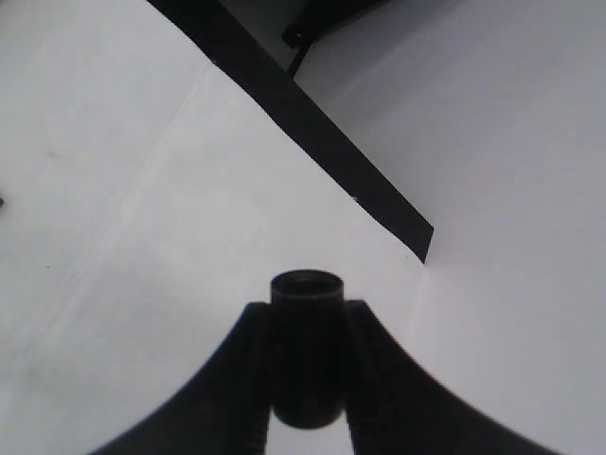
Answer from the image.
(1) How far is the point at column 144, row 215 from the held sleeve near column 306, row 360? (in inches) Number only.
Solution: 11.9
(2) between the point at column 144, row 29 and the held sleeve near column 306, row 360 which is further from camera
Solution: point at column 144, row 29
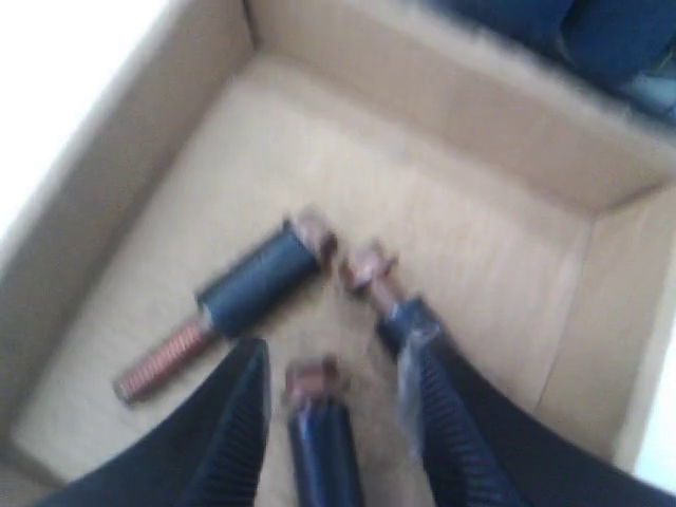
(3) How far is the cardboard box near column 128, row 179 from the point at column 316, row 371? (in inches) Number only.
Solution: 3.2
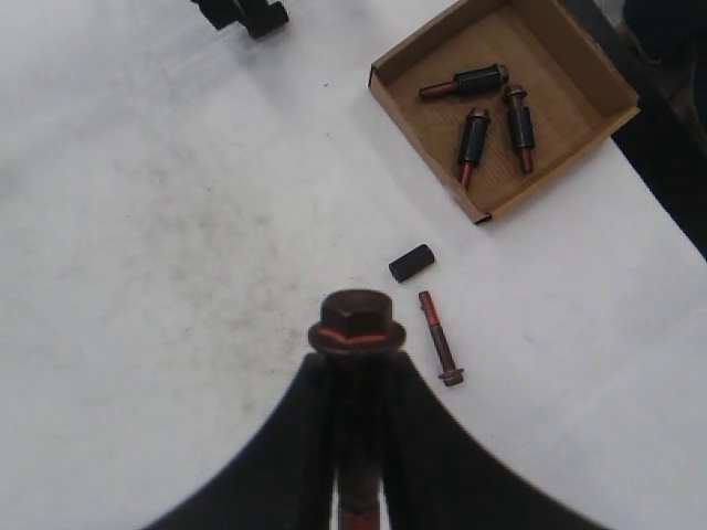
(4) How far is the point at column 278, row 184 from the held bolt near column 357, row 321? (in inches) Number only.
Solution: 13.6
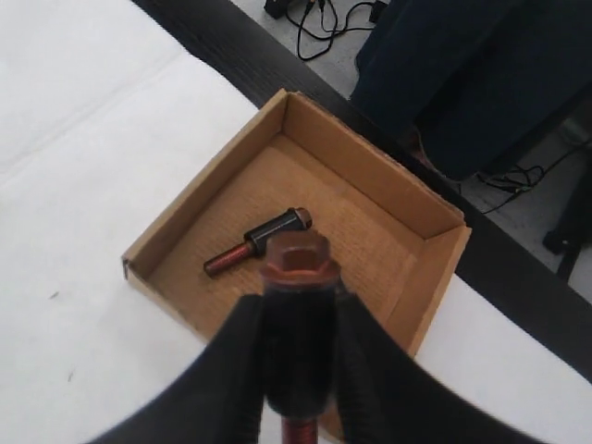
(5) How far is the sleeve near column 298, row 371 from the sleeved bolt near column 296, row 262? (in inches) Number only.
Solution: 1.0
